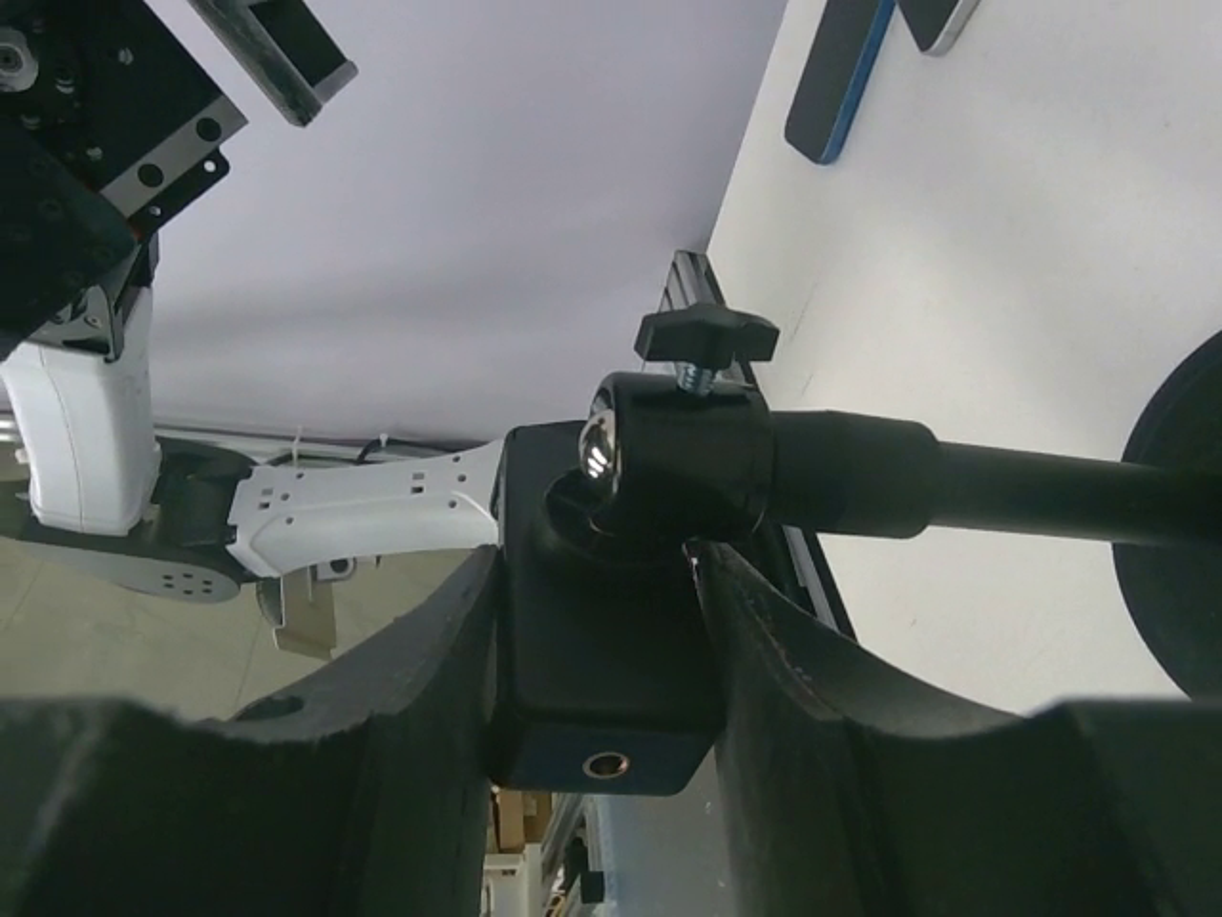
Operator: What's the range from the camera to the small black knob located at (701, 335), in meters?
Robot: 0.11 m
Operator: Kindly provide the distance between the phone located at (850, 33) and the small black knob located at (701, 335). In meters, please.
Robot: 0.38 m
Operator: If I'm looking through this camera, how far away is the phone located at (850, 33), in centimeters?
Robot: 41 cm
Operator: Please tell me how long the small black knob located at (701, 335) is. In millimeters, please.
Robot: 22 mm
